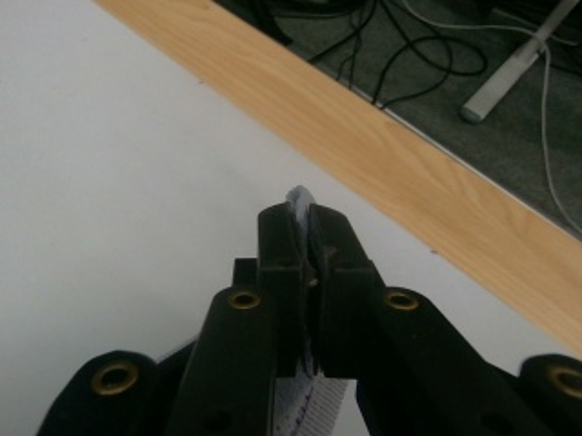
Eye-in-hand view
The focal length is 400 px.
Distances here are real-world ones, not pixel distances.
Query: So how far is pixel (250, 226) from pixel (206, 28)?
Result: Roughly 21.3 cm
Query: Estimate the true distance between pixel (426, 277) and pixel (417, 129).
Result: Roughly 106.4 cm
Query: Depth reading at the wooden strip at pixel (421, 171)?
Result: Roughly 31.0 cm
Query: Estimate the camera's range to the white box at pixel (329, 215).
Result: I can't tell, because I don't see any white box.
